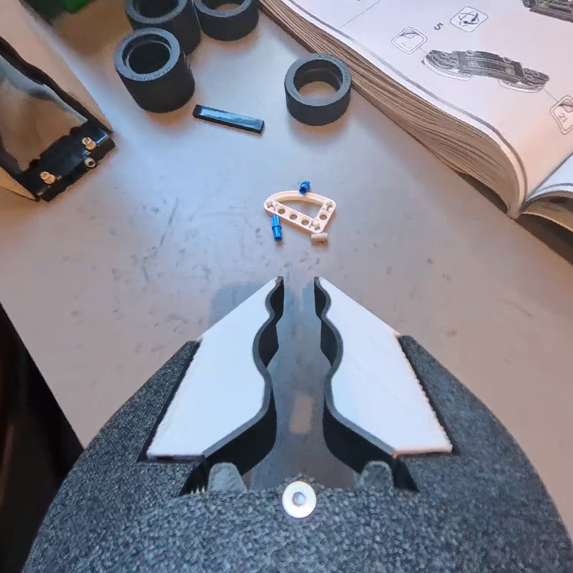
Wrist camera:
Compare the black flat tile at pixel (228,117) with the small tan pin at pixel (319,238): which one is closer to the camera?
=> The small tan pin
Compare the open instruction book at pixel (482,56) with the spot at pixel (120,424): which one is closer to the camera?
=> The spot at pixel (120,424)
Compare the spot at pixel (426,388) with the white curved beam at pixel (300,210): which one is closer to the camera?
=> The spot at pixel (426,388)
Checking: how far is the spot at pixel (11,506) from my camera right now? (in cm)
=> Approx. 20.6 centimeters
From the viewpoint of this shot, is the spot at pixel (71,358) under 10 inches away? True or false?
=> True
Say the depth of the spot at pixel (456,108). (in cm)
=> Approx. 16.5 centimeters
